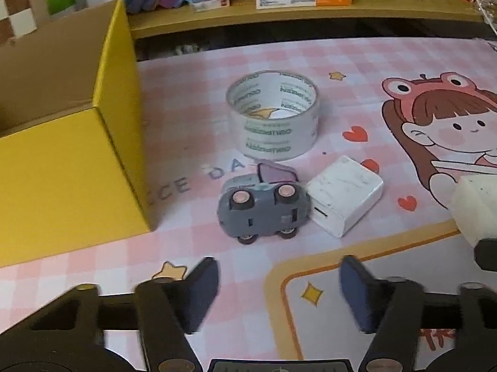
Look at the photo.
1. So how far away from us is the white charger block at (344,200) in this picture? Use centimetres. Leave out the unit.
24.6
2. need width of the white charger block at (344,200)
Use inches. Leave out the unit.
2.2
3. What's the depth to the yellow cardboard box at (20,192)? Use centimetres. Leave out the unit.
18.5
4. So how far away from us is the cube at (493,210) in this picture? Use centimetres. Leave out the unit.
18.5
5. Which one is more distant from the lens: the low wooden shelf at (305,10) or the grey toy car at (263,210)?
low wooden shelf
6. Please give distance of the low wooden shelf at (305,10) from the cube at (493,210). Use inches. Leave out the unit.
15.7
